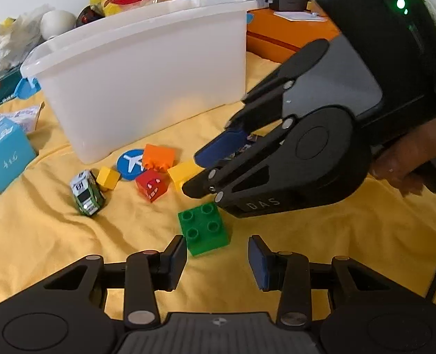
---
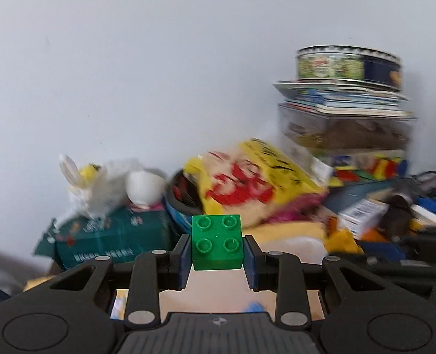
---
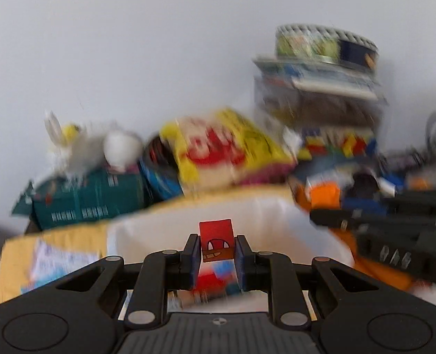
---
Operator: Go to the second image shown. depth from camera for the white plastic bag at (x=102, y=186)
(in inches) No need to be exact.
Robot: 20 inches.
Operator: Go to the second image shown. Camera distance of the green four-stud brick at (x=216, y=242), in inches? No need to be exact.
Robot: 5 inches.
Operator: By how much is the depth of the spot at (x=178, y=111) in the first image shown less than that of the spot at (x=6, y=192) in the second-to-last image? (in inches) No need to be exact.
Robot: 10 inches.
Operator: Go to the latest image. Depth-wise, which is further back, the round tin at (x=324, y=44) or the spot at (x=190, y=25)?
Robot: The spot at (x=190, y=25).
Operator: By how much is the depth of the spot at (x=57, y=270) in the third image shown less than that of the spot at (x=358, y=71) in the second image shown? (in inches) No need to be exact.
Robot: 3 inches.
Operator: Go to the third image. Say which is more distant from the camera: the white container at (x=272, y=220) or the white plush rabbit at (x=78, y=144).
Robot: The white plush rabbit.
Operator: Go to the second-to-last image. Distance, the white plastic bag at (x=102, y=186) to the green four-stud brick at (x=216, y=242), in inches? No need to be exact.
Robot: 18 inches.
